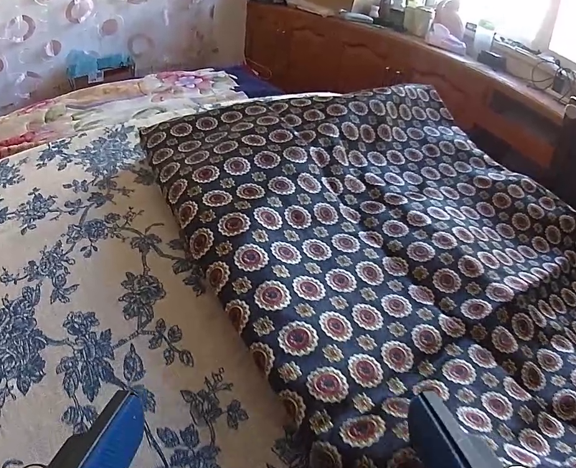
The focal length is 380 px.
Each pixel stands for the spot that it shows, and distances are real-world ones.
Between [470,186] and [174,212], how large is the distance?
229 mm

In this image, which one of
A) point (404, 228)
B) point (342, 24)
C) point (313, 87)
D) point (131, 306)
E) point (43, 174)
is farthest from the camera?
point (313, 87)

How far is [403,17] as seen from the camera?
5.499 feet

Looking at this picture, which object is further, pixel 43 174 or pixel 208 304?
pixel 43 174

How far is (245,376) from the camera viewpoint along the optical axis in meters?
0.162

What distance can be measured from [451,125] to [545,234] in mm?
156

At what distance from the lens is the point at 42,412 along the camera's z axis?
129mm

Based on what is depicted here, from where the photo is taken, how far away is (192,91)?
4.058 feet

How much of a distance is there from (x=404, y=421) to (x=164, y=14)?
2232 millimetres

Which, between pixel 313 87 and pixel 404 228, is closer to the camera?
pixel 404 228

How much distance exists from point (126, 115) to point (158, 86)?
10.93 inches

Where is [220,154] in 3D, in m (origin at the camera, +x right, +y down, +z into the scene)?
(-0.045, -0.054, 0.252)

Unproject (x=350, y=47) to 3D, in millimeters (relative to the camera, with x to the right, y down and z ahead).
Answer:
(291, -884, 1643)

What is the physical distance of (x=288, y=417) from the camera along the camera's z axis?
0.486 ft

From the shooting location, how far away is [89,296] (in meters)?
0.186

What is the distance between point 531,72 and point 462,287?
1.661 metres

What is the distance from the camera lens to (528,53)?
1318 mm

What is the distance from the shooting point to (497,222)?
26.5 centimetres

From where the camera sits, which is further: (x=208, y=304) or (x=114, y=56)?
(x=114, y=56)

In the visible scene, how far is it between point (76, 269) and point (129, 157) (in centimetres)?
14.0

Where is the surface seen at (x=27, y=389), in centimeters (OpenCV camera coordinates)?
(-12.0, 6.6, 13.6)

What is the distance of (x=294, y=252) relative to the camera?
0.655 feet

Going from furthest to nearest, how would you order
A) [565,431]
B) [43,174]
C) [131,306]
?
[43,174] > [131,306] > [565,431]
